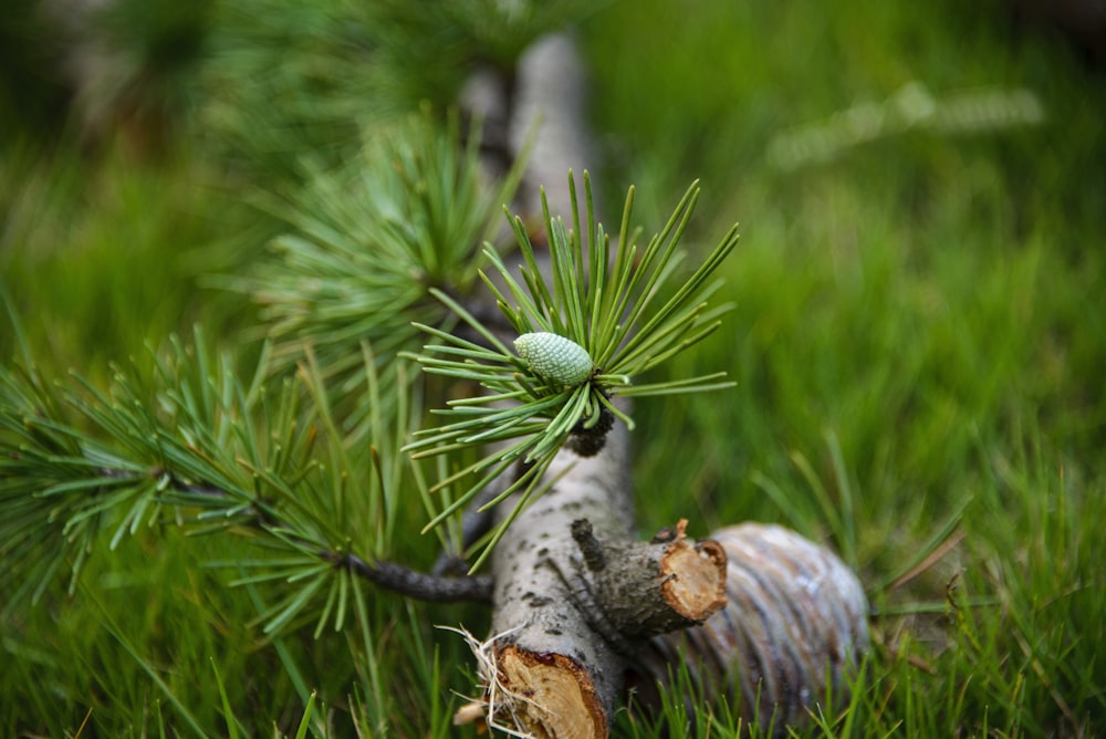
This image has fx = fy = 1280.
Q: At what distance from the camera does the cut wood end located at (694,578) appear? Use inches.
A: 9.7 in from the camera.
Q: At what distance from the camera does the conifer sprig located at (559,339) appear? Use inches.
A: 9.0 in from the camera.
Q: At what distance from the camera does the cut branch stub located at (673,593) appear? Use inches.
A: 9.6 in from the camera.
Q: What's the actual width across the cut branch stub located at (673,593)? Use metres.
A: It measures about 0.017 m.
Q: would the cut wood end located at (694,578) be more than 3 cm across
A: No.
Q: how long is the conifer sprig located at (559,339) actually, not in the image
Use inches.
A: It's 3.1 in long.
